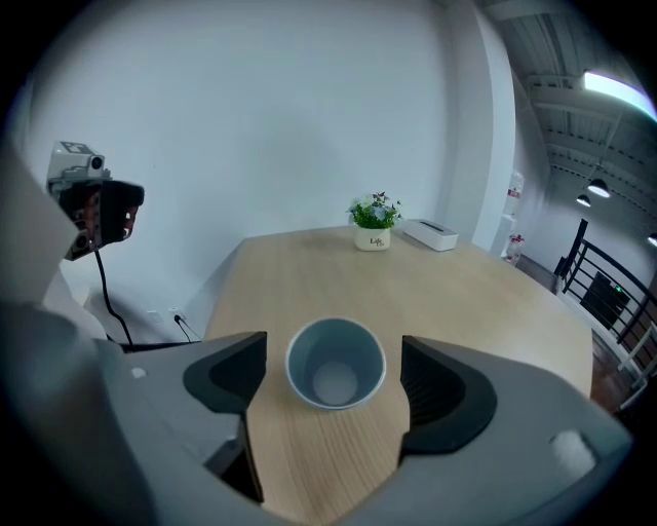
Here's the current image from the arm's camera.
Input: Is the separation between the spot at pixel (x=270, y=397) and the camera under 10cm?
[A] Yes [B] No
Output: [B]
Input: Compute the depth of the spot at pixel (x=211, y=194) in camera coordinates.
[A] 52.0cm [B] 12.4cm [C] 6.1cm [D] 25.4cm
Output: [A]
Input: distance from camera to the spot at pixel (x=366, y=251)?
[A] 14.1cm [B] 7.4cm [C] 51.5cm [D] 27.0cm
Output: [C]
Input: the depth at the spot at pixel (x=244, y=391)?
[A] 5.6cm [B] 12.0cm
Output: [A]
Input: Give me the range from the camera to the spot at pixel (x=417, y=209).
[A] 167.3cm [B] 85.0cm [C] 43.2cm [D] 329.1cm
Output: [B]
